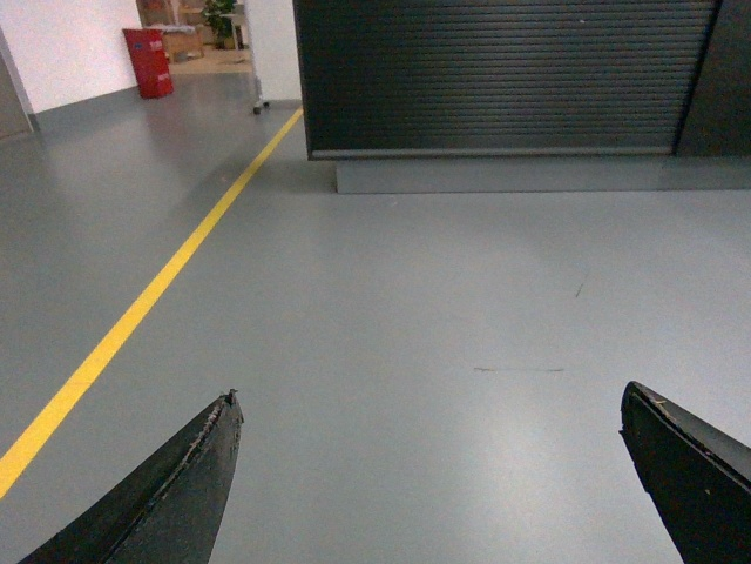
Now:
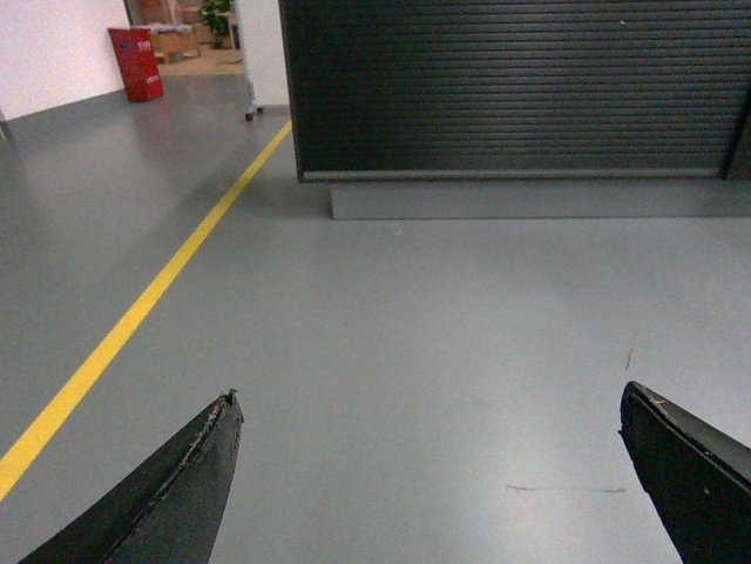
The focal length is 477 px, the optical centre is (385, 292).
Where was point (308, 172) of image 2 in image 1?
[316, 151]
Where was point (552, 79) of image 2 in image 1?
[533, 70]
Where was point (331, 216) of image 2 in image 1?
[336, 191]
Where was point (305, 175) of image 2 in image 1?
[314, 154]
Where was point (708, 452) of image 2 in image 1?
on the gripper
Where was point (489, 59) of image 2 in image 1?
[478, 52]
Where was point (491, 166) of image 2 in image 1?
[480, 148]
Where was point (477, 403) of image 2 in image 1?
[462, 333]
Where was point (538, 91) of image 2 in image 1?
[521, 80]
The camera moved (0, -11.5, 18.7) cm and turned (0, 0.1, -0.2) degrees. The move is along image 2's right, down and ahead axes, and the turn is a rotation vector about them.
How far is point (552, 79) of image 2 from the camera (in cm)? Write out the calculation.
Same point in image 1: (533, 70)
Lens distortion: small
Corrected for the turn = (533, 70) rotated by (0, -0.1, 0.2) degrees = (533, 71)
Disparity in x = 533 - 552 = -19 px
Pixels from centre = 533 - 385 = 148 px
Depth = (focal length * move right - pixels from centre * move ahead) / disparity = (477 * 0 - 148 * 18.7) / (-19) = (0 - 2767.6) / (-19) = -2767.6 / (-19) = 145.7 cm
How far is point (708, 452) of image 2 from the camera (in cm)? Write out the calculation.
Same point in image 1: it moves with the camera, so can't triangulate
Depth by eye ~ 7.5 cm
